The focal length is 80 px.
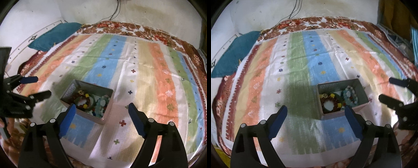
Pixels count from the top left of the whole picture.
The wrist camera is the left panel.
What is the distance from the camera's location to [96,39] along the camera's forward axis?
58.3 cm

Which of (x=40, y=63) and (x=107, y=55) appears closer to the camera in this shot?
(x=107, y=55)

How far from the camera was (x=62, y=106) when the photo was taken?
0.850ft

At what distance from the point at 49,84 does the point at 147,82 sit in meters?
0.454

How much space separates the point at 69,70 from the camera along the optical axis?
1.247 ft

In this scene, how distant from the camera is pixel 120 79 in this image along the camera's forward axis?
1.037 feet

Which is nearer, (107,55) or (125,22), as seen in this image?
(107,55)

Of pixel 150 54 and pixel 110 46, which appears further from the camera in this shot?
pixel 110 46

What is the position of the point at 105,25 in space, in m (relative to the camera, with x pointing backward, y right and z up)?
(-0.772, 0.030, 0.727)

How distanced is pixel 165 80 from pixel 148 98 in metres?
0.151

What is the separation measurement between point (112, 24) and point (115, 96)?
90.9 cm

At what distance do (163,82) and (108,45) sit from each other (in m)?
0.417

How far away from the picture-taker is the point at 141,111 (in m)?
0.229

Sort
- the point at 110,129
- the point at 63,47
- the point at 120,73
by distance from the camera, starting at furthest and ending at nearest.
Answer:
1. the point at 63,47
2. the point at 120,73
3. the point at 110,129

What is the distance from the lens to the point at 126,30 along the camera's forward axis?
2.195 feet

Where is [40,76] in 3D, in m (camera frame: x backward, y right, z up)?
(-0.377, -0.384, 0.049)

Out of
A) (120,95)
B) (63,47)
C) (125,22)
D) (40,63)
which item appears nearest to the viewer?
(120,95)

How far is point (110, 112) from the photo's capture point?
0.786 ft

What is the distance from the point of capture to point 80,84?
0.266m

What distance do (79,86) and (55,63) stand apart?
0.307m

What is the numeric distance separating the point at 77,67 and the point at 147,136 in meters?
0.399

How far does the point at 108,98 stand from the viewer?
0.255 metres

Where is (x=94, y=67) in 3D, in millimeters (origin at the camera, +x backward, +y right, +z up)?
(-382, -45, 85)
